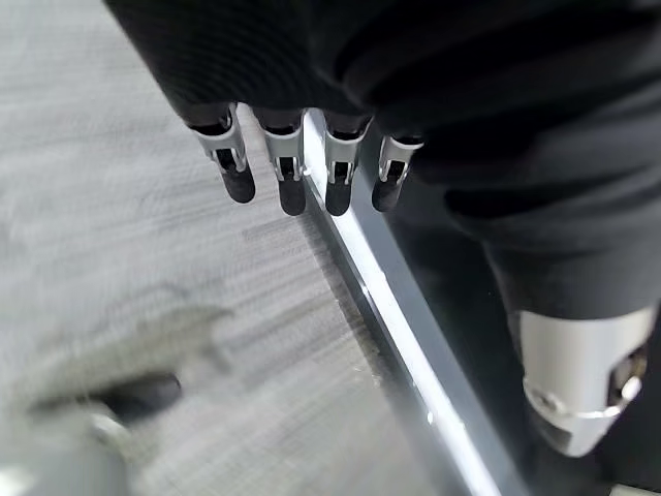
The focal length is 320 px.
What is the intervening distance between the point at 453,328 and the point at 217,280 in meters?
0.376

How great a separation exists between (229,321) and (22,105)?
0.445 metres

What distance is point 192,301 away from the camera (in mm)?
501

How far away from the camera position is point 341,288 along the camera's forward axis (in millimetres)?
593

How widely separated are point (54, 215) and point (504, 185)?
598 millimetres

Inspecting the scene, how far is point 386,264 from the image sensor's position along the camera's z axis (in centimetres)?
47.8

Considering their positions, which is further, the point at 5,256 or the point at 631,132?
the point at 5,256

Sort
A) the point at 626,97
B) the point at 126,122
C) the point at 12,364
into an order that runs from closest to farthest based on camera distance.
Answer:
1. the point at 626,97
2. the point at 12,364
3. the point at 126,122

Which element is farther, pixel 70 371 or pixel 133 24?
pixel 70 371

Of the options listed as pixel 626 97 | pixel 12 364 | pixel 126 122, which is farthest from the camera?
pixel 126 122

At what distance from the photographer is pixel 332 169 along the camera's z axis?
17.5cm

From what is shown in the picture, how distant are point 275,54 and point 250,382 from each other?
512 mm

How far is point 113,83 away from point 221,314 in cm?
41.6

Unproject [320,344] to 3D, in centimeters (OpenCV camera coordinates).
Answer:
(-2.9, 13.5, 55.8)

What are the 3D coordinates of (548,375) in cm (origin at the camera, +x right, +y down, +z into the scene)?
(5.5, 2.8, 8.4)

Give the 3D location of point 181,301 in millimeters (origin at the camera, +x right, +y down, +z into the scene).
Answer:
(-239, 53, 496)

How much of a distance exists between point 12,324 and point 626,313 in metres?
0.602

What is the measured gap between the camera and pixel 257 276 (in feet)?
1.784

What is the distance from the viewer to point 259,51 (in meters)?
0.063

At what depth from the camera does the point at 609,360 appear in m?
0.074

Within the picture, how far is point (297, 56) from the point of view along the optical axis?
0.064m

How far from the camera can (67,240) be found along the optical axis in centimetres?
46.4

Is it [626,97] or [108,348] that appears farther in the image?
[108,348]
